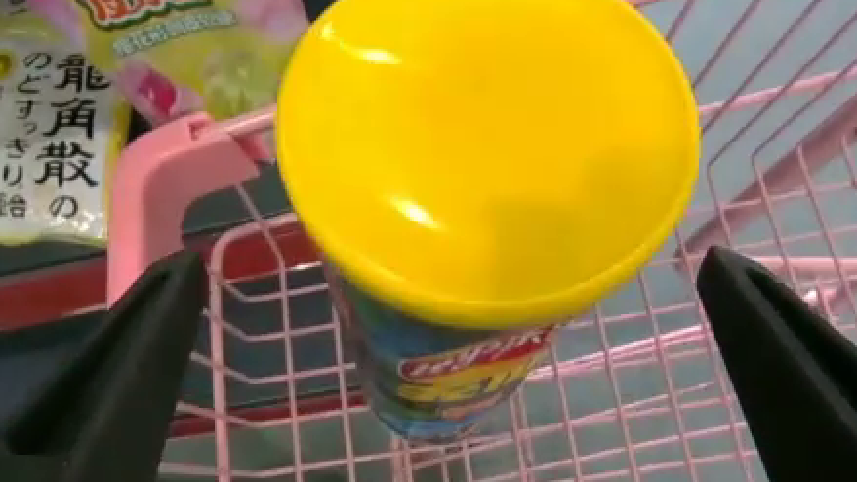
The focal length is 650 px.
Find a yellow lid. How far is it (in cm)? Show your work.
Position in the image: (487, 108)
Edge pixels: (278, 141), (697, 141)
Size in pixels = 697 - 278 = 419 px
True size ≈ 7.0 cm
Distance = focal length × true size / size in pixels = 650 × 7.0 / 419 = 10.9 cm
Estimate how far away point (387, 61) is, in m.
0.11
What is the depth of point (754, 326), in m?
0.10
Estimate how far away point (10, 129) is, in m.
0.47
